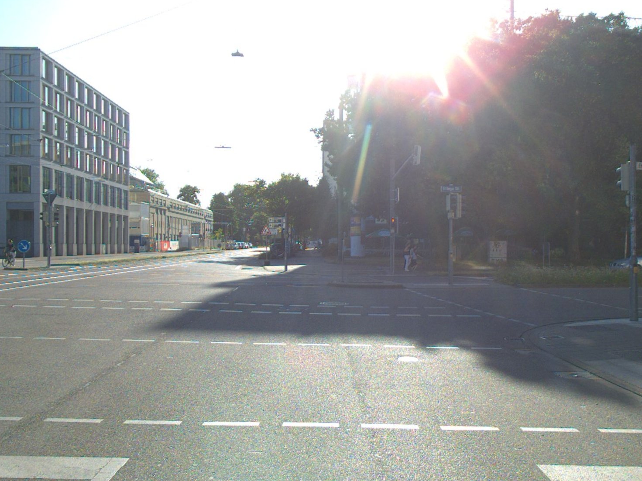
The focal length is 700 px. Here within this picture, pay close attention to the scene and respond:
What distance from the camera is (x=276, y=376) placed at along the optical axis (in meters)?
8.53

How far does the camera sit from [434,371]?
8950 mm

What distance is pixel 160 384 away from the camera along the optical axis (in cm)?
793

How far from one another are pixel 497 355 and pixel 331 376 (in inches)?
125

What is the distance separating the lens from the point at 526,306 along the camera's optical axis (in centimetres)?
1836

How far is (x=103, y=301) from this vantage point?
18272mm

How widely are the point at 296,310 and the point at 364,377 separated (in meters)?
8.43

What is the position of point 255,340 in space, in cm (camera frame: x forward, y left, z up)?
(1168, 107, -157)

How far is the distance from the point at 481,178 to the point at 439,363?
3473 centimetres

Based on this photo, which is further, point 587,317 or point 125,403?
point 587,317

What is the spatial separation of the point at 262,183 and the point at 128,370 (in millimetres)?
70930

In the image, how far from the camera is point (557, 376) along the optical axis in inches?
347

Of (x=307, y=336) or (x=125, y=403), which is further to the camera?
(x=307, y=336)

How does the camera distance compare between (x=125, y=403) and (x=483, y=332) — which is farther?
(x=483, y=332)

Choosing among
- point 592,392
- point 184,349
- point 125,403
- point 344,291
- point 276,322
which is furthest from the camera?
point 344,291

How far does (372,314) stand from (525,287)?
9414 millimetres

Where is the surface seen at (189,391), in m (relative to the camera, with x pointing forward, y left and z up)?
(7.52, 1.40, -1.53)

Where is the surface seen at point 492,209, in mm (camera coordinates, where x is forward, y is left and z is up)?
(46361, -11330, 1946)

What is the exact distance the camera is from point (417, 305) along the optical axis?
1832cm

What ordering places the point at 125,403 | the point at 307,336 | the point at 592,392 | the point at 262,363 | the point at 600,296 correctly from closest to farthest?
1. the point at 125,403
2. the point at 592,392
3. the point at 262,363
4. the point at 307,336
5. the point at 600,296

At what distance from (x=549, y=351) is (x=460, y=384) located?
3.41 meters

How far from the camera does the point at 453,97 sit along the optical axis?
4400 centimetres

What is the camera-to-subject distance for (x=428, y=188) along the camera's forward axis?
144 ft
